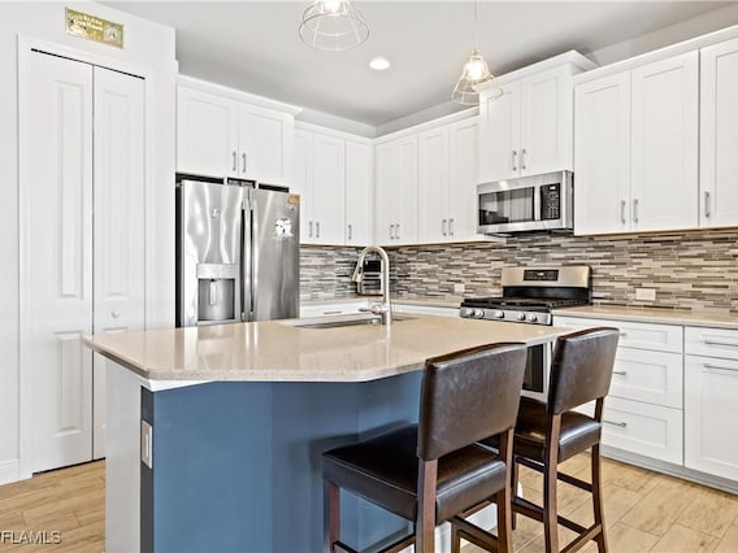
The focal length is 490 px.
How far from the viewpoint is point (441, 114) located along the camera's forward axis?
4.66 m

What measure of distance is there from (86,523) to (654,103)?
3767mm

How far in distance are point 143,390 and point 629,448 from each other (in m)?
2.62

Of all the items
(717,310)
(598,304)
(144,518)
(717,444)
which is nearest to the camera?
(144,518)

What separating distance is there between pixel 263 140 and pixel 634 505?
11.3 ft

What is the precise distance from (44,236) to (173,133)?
101 centimetres

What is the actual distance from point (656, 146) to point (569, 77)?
0.78 meters

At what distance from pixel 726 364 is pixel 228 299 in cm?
301

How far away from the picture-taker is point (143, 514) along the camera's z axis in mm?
1469

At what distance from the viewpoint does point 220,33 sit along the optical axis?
3.26m

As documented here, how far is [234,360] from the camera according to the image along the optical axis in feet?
4.47

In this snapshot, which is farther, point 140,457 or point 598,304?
point 598,304

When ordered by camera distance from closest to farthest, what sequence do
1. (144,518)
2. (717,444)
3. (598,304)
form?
(144,518), (717,444), (598,304)

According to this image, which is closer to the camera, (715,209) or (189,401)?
(189,401)

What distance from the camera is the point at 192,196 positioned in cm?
333

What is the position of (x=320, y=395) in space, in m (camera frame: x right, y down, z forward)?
(-0.16, 0.40, 1.66)

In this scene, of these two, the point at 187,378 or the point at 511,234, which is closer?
the point at 187,378

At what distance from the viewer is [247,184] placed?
3.87 m

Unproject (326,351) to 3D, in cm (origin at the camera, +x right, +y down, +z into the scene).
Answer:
(-13, 23, 155)

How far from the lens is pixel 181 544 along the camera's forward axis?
1447 mm

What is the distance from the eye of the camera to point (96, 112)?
298cm

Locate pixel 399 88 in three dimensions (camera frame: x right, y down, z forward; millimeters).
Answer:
(266, -1617, 4211)

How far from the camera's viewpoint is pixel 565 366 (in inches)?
61.4
